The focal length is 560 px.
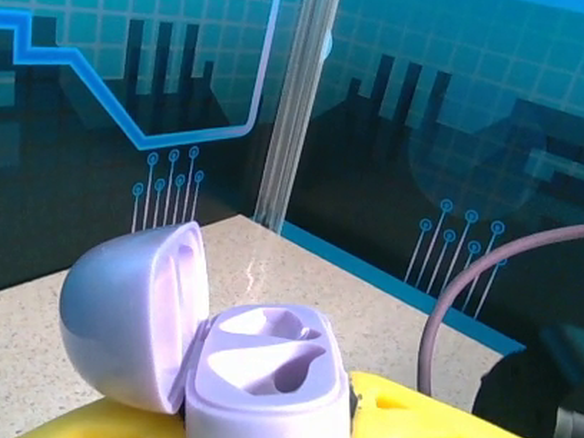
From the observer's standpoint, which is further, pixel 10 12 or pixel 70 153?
pixel 70 153

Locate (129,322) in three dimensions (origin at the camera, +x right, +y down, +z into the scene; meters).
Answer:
(-0.018, 0.012, 0.062)

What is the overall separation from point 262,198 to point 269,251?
0.142 meters

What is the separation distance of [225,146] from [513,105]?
1.283 feet

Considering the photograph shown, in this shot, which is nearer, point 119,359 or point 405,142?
point 119,359

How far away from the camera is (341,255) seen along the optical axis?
0.893 meters

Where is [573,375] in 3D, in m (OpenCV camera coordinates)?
(0.103, 0.057, 0.210)

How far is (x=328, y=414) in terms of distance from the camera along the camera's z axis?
0.206 feet

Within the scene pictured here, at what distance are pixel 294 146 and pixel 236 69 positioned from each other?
0.176 metres

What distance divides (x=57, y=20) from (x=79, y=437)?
1.792ft

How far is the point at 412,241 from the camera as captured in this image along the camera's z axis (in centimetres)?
82.6

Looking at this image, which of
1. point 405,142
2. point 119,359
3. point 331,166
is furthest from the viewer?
point 331,166

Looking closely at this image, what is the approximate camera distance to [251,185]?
90.3cm

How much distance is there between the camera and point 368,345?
66.3cm

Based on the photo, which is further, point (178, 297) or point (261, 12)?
point (261, 12)

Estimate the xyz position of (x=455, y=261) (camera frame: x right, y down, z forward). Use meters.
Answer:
(0.229, 0.059, 0.794)

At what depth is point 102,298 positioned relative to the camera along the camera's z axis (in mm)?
63

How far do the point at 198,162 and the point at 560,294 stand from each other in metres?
0.504

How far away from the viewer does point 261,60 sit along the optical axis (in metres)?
0.795

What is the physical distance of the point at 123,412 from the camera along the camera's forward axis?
0.072 m

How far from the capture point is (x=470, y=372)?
0.660 metres

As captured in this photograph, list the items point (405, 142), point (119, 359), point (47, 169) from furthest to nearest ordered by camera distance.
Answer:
point (405, 142) → point (47, 169) → point (119, 359)

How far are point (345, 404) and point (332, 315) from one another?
2.119ft
